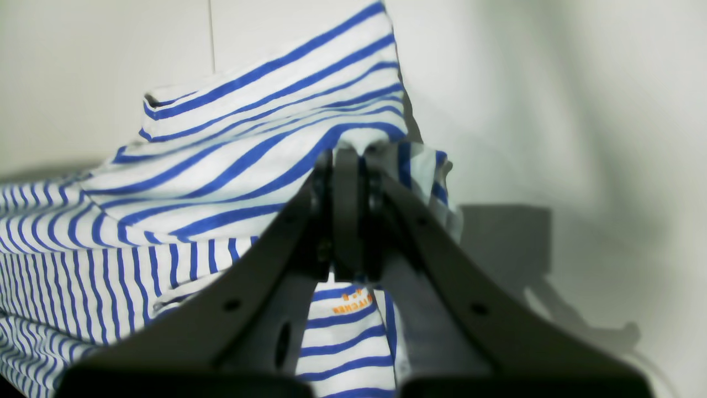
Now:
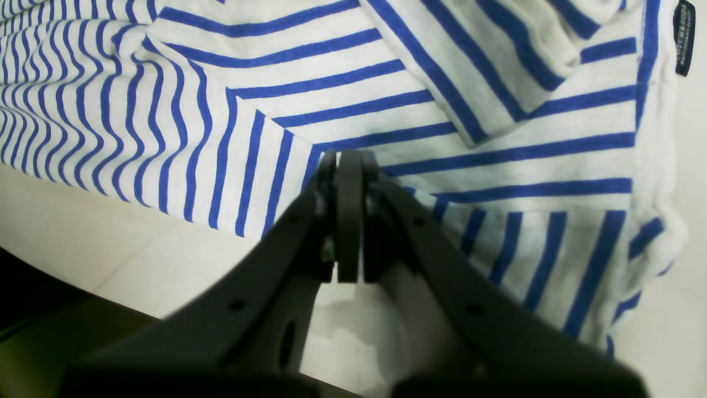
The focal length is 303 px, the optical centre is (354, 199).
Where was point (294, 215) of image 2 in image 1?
on the gripper
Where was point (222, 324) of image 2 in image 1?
on the gripper
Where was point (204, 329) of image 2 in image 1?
on the gripper
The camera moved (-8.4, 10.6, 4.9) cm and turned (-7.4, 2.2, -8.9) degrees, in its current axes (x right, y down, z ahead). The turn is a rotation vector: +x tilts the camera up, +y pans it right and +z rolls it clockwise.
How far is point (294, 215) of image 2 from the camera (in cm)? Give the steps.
Same point in image 1: it moves with the camera, so can't triangulate
Depth by eye ≈ 8.7 cm
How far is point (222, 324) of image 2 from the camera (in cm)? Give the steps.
Same point in image 1: it moves with the camera, so can't triangulate
Depth by eye ≈ 5.4 cm
